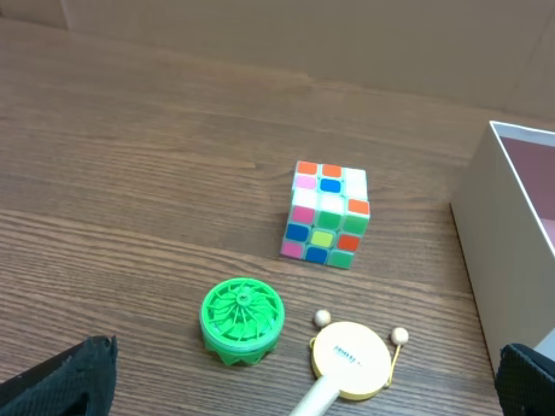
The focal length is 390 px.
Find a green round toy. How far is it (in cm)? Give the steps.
Position in the image: (241, 320)
Edges: (242, 277), (242, 363)
Size in pixels = 363 - 277 = 86 px
Real size ≈ 5.4 cm
Depth = focal length · real size / size in pixels = 390 · 5.4 / 86 = 24.5 cm
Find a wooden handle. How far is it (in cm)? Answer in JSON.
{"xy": [310, 406], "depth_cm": 21.4}
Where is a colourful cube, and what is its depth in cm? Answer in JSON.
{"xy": [327, 215], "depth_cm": 27.5}
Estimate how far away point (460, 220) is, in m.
0.362
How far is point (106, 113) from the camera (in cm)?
43.0
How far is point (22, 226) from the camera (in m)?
0.298
